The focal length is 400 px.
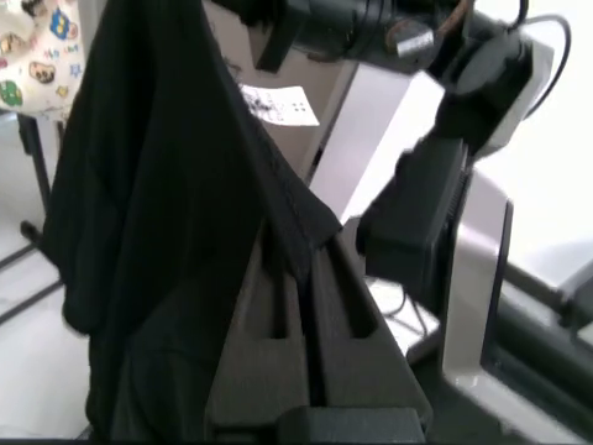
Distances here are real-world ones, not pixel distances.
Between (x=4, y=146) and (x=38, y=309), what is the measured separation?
2.552 ft

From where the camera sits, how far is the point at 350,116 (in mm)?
969

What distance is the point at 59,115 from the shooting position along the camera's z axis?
2.491 feet

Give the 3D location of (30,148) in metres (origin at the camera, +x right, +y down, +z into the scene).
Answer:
(-0.621, -0.172, 0.873)

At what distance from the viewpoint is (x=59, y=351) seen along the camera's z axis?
3.325 feet

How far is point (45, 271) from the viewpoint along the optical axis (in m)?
1.151

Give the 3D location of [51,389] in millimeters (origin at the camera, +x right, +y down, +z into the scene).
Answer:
(-618, 424, 946)

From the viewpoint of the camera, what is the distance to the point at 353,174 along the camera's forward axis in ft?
3.392

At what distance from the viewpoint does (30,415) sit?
2.926ft

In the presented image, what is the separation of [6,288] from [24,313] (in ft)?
0.337

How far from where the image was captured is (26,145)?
0.865m

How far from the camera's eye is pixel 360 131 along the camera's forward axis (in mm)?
973

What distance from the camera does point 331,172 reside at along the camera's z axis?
1069mm

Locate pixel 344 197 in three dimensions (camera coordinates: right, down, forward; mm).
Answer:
(123, -67, 1084)
